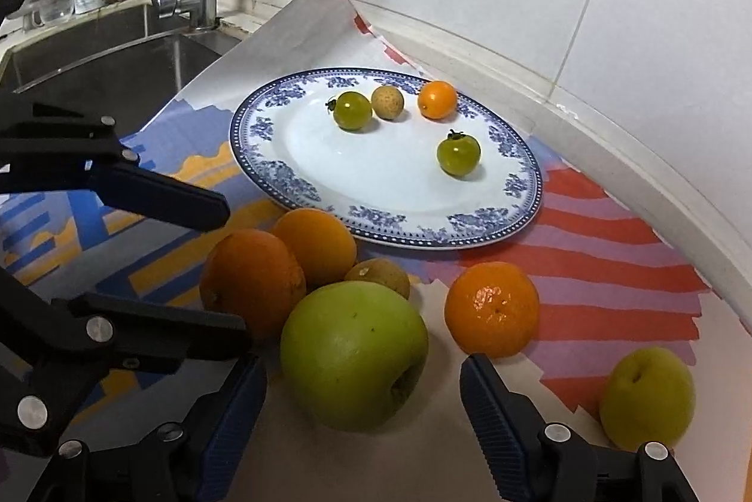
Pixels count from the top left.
Operator: Does moving the faucet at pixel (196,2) a short way to the right in the image take it farther from the green apple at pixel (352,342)?
A: no
B: yes
Robot: A
Operator: Which half of the photo would you search to find the faucet, right or left?
A: left
B: right
Robot: A
